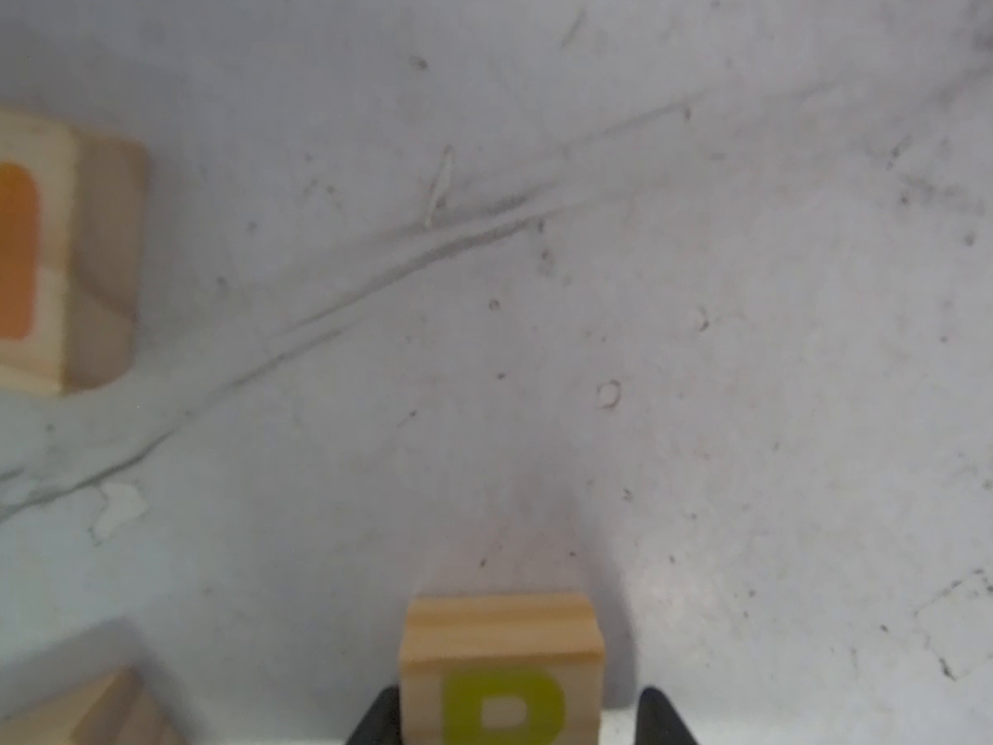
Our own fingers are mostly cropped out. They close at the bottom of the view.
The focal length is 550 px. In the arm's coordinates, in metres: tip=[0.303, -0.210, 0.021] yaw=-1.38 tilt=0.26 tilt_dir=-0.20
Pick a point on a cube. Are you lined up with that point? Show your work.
Cube: at (499, 658)
Where the gripper would land: (528, 721)
Error right in the image ≈ -0.005 m
Error up in the image ≈ 0.019 m
Image right, in the arm's axes = (cos(yaw), sin(yaw)) = (cos(-1.38), sin(-1.38)) = (0.190, -0.982)
Image up, in the arm's axes = (-sin(yaw), cos(yaw)) = (0.982, 0.190)
Move = error right · image right + error up · image up = -0.005 · (0.190, -0.982) + 0.019 · (0.982, 0.190) = (0.018, 0.009) m
Target = tip + move = (0.303, -0.210) + (0.018, 0.009) = (0.321, -0.201) m
Distance to move = √(0.018² + 0.009²) = 0.02012 m
Lined up (within 0.02 m)? 0.02012 ≥ 0.02, so no
